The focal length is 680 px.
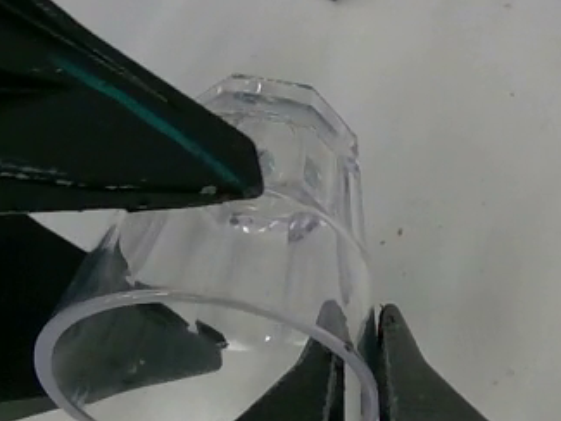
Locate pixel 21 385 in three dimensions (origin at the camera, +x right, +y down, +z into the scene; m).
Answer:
(-0.064, 0.044, 0.177)

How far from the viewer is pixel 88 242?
0.354 m

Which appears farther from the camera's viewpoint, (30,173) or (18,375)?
(18,375)

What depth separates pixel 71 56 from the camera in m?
0.122

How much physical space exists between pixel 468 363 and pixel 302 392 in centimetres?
21.4

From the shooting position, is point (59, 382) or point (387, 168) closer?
point (59, 382)

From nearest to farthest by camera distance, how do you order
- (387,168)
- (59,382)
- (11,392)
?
(59,382) < (11,392) < (387,168)

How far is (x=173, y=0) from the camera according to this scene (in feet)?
1.317

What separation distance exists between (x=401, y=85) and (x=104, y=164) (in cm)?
25.8

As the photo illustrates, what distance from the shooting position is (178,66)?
0.384m

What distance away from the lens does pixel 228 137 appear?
0.401 ft

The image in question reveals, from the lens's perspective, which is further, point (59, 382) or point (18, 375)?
point (18, 375)

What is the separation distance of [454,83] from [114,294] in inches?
10.03

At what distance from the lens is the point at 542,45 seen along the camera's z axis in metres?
0.333

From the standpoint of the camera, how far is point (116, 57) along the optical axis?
124mm

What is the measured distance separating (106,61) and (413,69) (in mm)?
250

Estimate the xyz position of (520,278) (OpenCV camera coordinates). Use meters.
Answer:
(0.109, 0.031, 0.297)

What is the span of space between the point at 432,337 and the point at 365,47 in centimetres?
15.8

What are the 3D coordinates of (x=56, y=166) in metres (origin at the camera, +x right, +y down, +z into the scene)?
(-0.034, -0.007, 0.108)

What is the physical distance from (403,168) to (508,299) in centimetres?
8.2

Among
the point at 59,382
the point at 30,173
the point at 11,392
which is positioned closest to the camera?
the point at 30,173

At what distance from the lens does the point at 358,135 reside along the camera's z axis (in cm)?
34.2

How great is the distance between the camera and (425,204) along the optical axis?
0.321 metres
